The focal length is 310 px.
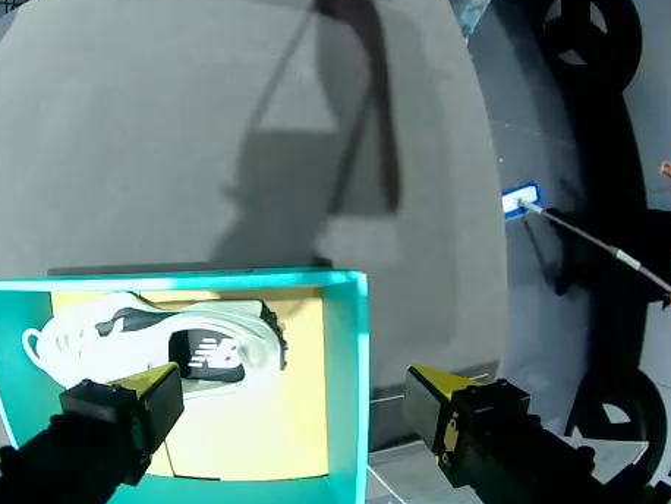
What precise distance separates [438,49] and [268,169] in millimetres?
351

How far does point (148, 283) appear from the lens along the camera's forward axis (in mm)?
186

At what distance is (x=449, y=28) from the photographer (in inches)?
16.53

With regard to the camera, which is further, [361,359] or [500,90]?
[500,90]

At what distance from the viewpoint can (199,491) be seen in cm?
28.0

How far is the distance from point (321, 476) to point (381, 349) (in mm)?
199

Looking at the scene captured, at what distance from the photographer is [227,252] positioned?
33.3 centimetres

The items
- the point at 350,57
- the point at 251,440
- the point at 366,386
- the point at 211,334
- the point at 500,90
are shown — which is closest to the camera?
the point at 366,386

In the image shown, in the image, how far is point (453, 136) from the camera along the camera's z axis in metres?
0.406

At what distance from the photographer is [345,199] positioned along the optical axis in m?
0.366

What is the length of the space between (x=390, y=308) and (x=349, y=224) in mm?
114

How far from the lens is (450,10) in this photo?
42.6cm

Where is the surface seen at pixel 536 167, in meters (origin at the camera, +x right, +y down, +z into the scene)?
(1.149, -0.475, 1.442)

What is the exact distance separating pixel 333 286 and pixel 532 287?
153.7 centimetres

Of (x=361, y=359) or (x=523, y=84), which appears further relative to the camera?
(x=523, y=84)

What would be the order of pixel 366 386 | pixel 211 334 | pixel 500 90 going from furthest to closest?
pixel 500 90
pixel 211 334
pixel 366 386

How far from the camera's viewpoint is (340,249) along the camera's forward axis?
0.362 m

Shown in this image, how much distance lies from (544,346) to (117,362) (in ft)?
6.272

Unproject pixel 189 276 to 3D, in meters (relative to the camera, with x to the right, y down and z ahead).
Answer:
(-0.104, 0.017, 0.204)

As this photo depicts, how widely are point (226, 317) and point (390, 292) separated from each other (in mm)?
204

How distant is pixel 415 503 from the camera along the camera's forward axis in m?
0.229

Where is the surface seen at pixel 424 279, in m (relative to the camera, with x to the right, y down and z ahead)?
(0.114, 0.034, 0.386)

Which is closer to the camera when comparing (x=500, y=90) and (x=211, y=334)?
(x=211, y=334)
